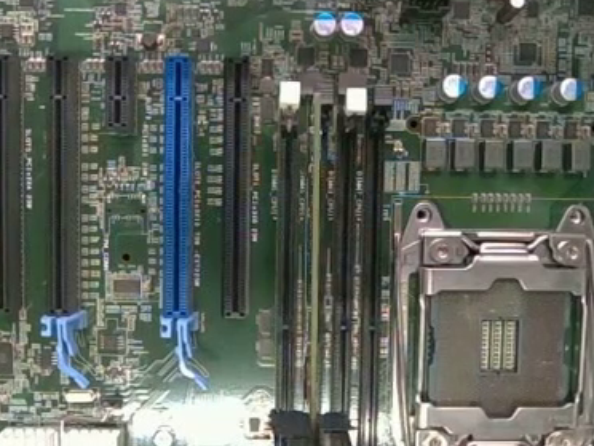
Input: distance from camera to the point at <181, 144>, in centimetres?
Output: Approximately 21.8 centimetres.
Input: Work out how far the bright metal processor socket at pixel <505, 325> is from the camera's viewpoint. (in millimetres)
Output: Approximately 229 millimetres.
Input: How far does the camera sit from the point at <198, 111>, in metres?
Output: Approximately 0.226 metres.
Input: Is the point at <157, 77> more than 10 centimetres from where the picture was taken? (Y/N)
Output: Y.
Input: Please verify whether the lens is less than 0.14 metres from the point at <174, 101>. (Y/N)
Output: N.
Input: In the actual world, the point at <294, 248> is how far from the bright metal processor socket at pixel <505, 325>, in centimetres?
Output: Approximately 8.2 centimetres.
